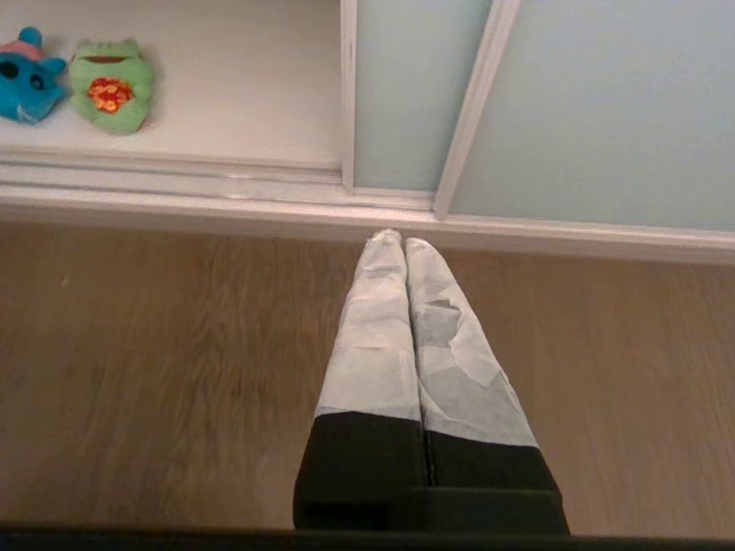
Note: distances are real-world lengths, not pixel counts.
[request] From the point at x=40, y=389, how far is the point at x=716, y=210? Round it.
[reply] 112 centimeters
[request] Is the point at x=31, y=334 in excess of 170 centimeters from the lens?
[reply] No
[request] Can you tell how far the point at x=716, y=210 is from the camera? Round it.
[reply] 80 centimeters
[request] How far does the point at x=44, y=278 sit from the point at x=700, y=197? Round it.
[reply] 109 centimeters
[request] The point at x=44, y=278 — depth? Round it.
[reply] 84 centimeters
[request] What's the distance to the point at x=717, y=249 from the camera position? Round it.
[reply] 89 centimeters
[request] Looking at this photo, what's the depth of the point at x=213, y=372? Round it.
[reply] 79 centimeters
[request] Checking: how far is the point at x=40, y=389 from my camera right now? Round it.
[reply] 76 centimeters
